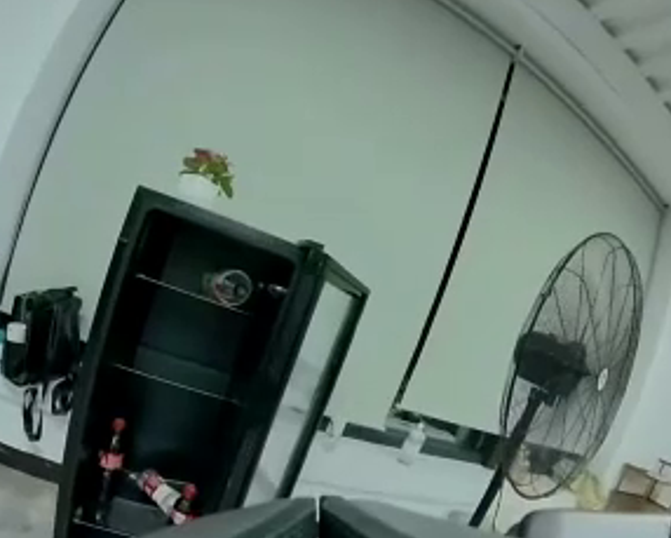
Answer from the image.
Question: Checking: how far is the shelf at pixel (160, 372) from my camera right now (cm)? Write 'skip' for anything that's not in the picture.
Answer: The distance from the camera to the shelf at pixel (160, 372) is 90.5 cm.

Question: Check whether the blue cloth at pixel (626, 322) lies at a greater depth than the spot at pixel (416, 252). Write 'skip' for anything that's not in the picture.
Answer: skip

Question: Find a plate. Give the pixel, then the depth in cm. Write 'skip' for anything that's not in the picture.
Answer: skip

